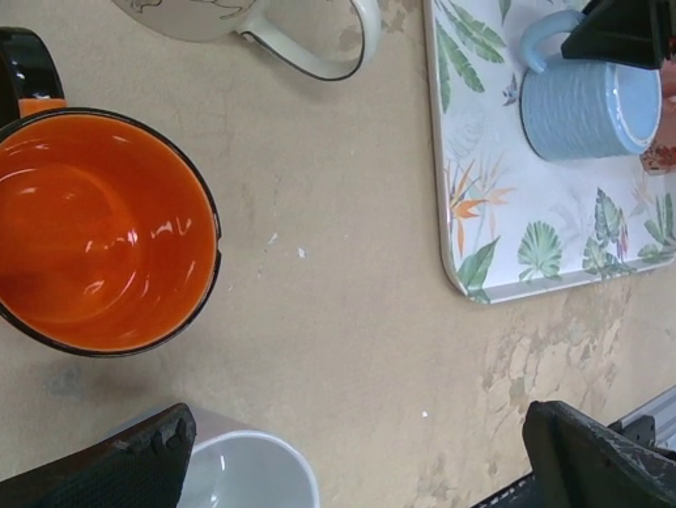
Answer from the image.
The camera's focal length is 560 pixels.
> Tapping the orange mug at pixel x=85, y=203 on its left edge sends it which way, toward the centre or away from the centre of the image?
toward the centre
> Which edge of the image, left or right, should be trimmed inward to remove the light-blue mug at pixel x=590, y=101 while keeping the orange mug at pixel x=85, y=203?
right
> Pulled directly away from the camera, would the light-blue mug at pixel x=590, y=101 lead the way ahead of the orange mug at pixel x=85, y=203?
yes
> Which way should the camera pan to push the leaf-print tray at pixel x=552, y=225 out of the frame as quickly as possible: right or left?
left
